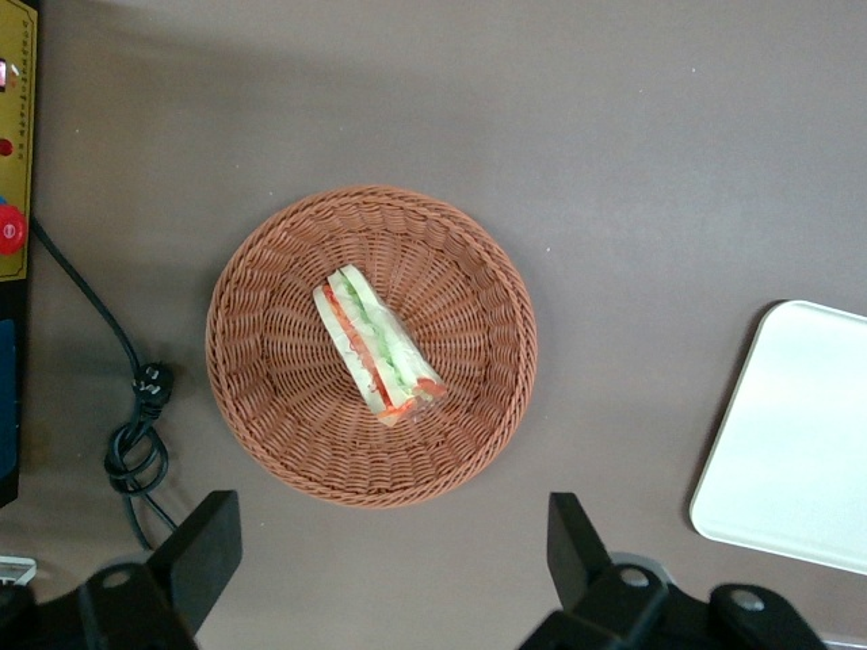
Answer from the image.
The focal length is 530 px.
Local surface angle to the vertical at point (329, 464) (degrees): 35
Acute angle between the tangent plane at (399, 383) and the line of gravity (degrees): 59
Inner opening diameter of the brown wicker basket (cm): 27.3
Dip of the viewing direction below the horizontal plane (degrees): 80
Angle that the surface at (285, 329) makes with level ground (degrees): 4
